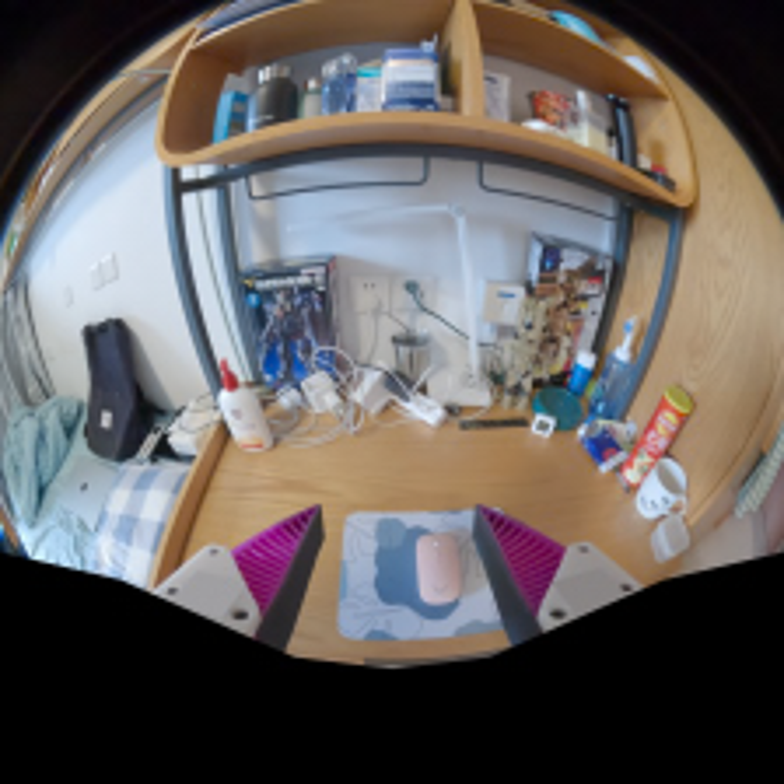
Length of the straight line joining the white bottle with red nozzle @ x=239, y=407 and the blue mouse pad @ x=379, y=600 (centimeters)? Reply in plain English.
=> The distance is about 39.8 centimetres.
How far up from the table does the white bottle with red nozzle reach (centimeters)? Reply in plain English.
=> I'd say 17.8 centimetres.
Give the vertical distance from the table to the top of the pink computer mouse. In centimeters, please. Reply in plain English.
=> Its top is 4.6 centimetres up.
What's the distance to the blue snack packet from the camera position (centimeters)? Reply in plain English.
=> I'd say 53.3 centimetres.
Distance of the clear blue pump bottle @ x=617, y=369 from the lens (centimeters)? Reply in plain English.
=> I'd estimate 53.3 centimetres.
